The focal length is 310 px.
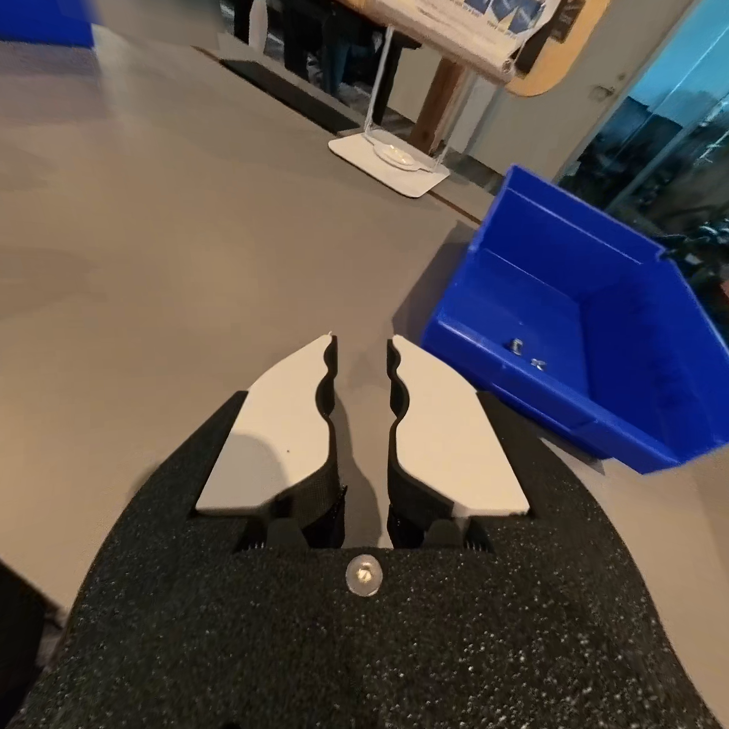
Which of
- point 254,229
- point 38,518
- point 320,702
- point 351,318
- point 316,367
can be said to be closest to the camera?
point 320,702

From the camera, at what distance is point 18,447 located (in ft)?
0.472

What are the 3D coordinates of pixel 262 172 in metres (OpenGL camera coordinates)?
(-0.122, 0.231, -0.367)

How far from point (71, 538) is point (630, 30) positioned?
13.607ft

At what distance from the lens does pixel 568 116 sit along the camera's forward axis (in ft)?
9.259

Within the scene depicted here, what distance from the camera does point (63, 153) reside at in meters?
0.271

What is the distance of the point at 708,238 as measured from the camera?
2380 mm

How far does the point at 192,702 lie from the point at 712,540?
396mm

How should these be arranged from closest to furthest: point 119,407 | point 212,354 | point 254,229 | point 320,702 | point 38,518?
point 320,702 → point 38,518 → point 119,407 → point 212,354 → point 254,229

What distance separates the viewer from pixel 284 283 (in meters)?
0.269

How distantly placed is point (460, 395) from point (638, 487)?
0.940ft

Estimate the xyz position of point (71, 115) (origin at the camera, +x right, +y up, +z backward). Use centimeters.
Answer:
(-29.5, 25.0, -30.8)

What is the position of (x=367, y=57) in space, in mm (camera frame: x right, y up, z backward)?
(19, 2016, -2011)

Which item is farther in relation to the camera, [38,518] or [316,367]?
[38,518]

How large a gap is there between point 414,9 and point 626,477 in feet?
1.912

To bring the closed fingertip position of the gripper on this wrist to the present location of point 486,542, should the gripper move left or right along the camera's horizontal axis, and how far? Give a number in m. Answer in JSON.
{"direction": "right", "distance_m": 0.023}

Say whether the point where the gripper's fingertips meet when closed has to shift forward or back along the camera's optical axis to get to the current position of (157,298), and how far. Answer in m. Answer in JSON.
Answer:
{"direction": "forward", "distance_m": 0.074}

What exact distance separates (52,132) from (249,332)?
11.25 inches

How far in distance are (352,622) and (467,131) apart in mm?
4091

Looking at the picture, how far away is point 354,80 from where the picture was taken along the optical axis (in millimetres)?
2134

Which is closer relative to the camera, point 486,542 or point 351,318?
point 486,542

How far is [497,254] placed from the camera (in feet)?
1.461

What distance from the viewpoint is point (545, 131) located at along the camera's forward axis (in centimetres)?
295.4

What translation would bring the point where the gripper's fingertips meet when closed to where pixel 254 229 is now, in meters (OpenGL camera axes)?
(-0.107, 0.121, -0.156)

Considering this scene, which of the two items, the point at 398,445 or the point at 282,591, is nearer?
the point at 282,591

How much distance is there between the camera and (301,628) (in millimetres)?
43

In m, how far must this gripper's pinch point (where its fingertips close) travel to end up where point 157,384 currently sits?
0.131
